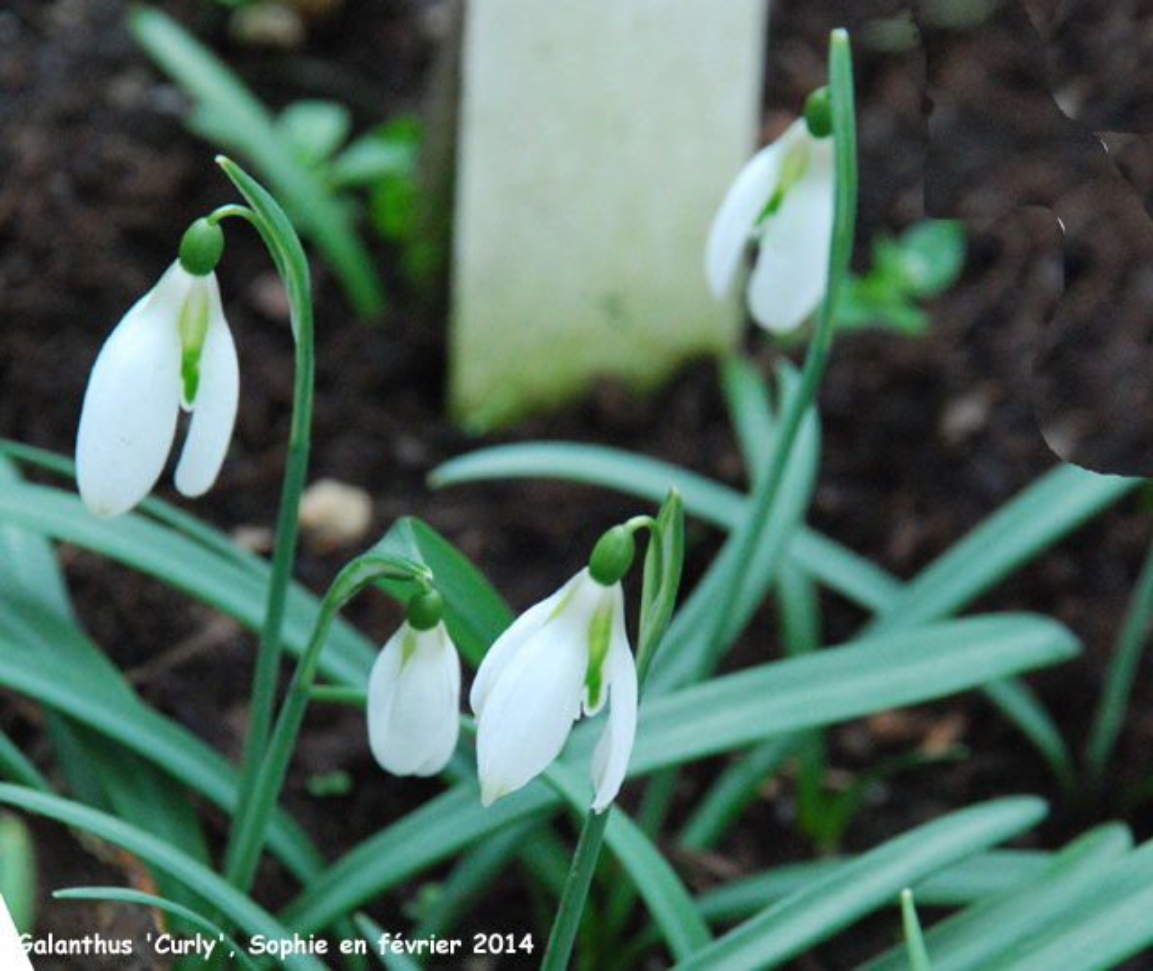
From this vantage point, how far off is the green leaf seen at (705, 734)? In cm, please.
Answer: 26.1
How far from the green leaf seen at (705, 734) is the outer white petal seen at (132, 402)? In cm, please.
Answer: 8.1
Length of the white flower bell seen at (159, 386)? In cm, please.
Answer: 2.9
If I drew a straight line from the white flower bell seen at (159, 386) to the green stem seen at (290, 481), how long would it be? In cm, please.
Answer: 2.1
